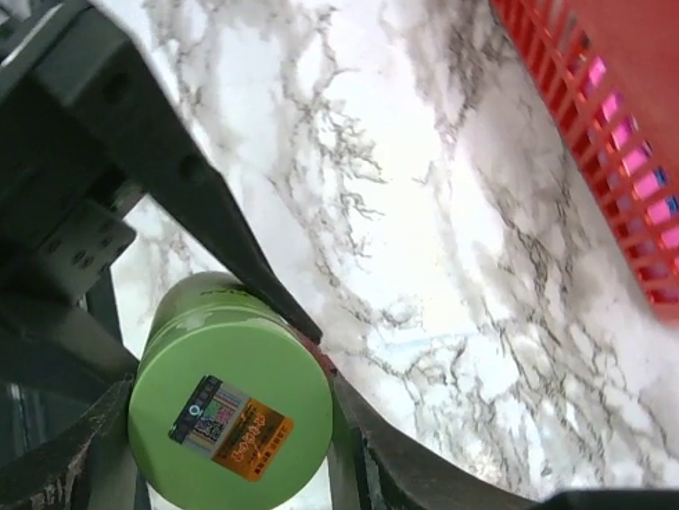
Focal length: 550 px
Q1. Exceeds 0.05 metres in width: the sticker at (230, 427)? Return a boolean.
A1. false

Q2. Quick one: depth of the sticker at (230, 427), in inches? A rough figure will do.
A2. The depth is 5 inches.

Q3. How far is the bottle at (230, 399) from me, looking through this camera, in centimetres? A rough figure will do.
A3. I'd say 13 centimetres.

